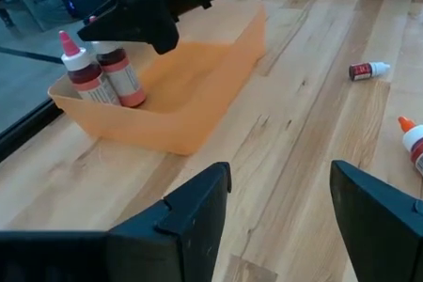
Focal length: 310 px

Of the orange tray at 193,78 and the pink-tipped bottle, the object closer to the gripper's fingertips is the pink-tipped bottle.
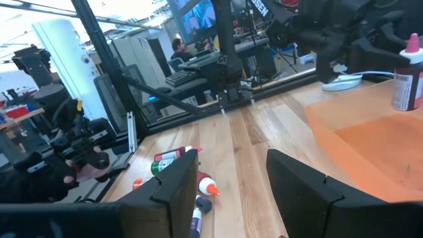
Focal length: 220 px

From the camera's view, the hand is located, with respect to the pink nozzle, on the left.
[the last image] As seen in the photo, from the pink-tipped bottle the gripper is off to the left.
